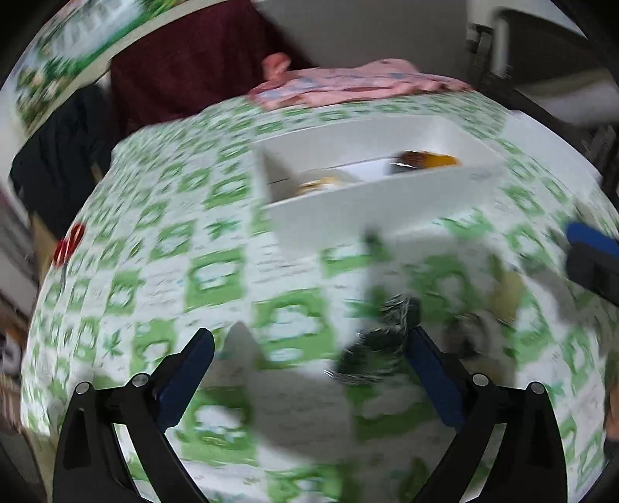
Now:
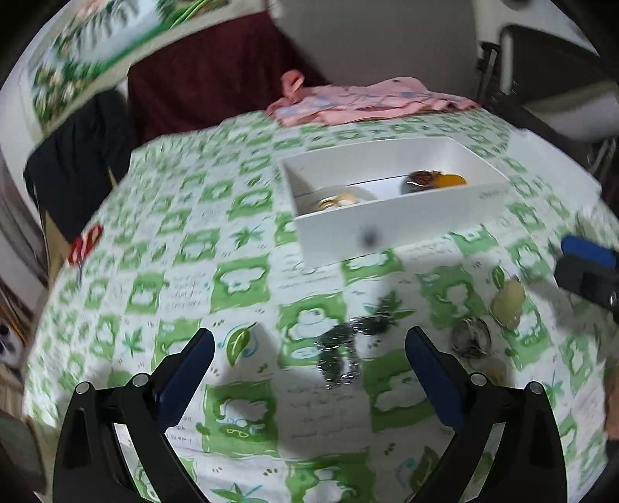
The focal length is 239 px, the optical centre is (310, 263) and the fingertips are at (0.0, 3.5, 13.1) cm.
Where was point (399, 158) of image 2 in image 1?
[386, 138]
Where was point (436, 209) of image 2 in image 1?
[425, 191]
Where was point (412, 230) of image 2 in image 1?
[400, 216]
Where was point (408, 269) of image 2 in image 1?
[395, 259]
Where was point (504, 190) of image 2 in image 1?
[499, 172]
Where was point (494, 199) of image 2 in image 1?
[489, 181]
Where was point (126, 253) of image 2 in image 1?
[105, 251]
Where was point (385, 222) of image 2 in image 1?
[370, 208]
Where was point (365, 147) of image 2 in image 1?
[348, 128]
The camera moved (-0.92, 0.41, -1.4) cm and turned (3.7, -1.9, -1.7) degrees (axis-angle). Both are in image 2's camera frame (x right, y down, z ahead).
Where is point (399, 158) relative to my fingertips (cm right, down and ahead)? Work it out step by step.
Same point in image 1: (386, 138)
Lens distortion: too large to triangulate
Depth ≈ 21.2 cm
Right of the camera ≈ 8.9 cm
Down from the camera ≈ -10.5 cm
Offset = (right, down, depth) - fingertips = (8.9, -10.5, 21.2) - (0.0, 3.5, 13.1) = (8.9, -14.0, 8.1) cm
Would closing now pinch that exact spot? no
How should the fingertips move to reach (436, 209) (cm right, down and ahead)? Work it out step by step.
Same point in image 1: (425, 191)
Lens distortion: too large to triangulate
Depth ≈ 14.8 cm
Right of the camera ≈ 8.8 cm
Down from the camera ≈ -3.8 cm
Offset = (right, down, depth) - fingertips = (8.8, -3.8, 14.8) - (0.0, 3.5, 13.1) = (8.8, -7.3, 1.7) cm
Would closing now pinch that exact spot? no
